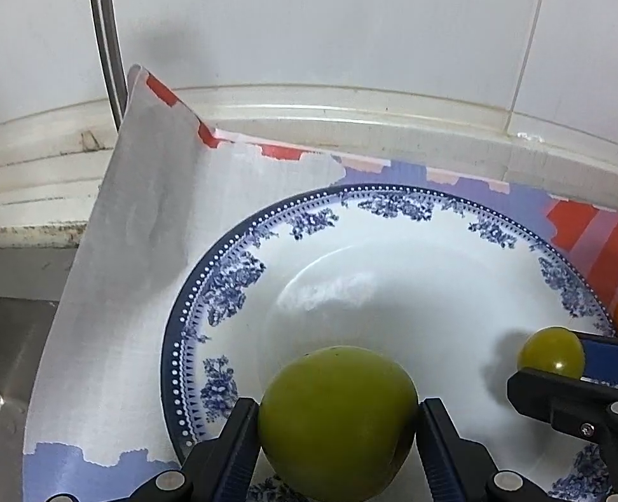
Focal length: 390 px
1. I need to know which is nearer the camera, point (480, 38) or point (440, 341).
point (440, 341)
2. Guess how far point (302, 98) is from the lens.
24.8cm
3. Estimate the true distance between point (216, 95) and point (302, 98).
5.9cm
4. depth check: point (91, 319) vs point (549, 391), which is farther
point (91, 319)
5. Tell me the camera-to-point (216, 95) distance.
25.0cm
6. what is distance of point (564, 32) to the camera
18.7cm
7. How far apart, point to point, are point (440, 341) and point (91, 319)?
15.5cm
